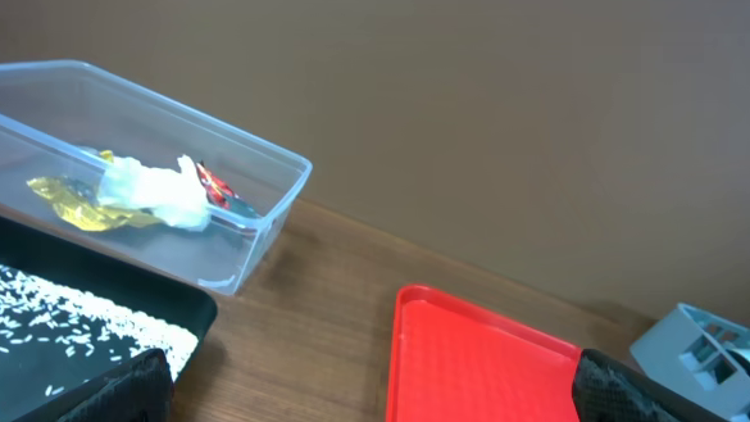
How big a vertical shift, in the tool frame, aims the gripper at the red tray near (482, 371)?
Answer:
Down 277 mm
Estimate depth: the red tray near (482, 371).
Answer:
459 mm
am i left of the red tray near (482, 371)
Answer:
Yes
